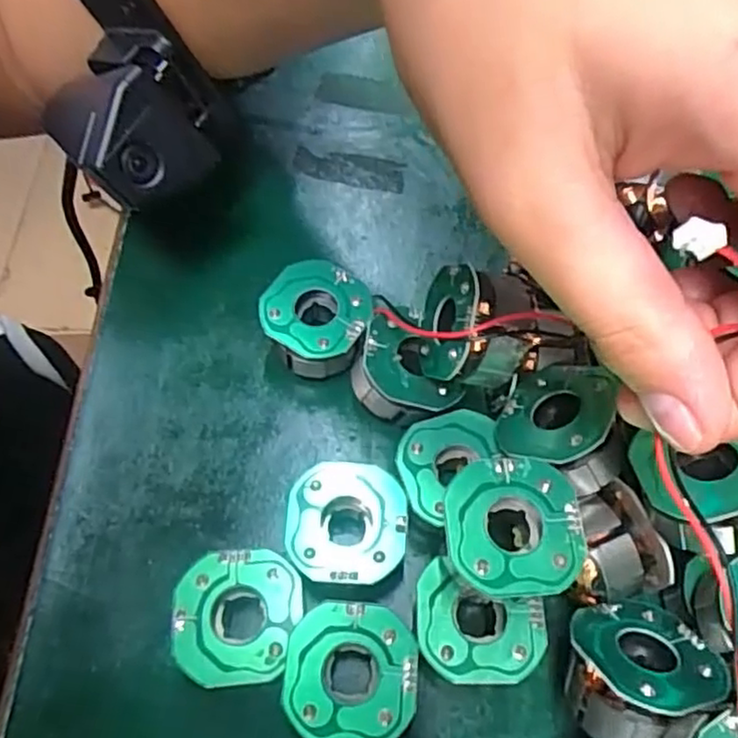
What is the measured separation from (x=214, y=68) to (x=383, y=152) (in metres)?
0.075

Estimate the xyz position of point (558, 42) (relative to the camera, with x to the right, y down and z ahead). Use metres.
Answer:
(0.025, -0.043, 0.090)

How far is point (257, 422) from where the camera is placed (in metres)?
0.205

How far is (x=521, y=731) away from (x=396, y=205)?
168 millimetres

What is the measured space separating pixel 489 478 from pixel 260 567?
5.9 centimetres

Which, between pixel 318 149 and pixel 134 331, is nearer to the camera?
pixel 134 331

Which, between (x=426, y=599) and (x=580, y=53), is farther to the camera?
(x=426, y=599)

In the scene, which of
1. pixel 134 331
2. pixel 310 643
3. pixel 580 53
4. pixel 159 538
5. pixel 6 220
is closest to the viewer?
pixel 580 53

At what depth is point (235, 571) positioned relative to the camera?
0.164 m

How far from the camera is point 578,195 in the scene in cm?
9.8

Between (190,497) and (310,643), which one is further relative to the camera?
(190,497)

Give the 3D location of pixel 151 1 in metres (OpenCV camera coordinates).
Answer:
(-0.058, -0.098, 0.182)

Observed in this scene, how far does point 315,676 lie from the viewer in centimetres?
15.4

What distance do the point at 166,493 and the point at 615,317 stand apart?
13.7 cm

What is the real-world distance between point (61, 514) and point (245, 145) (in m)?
0.144

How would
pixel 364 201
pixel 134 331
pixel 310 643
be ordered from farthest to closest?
pixel 364 201 > pixel 134 331 > pixel 310 643

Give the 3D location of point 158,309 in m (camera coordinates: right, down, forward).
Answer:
(-0.068, -0.019, 0.221)

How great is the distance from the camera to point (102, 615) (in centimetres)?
17.7

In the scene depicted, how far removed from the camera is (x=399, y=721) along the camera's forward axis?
151 millimetres

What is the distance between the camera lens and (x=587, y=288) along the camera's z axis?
0.106 m

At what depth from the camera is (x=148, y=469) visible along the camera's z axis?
196mm

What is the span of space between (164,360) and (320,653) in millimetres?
103

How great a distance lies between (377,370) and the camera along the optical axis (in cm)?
18.6
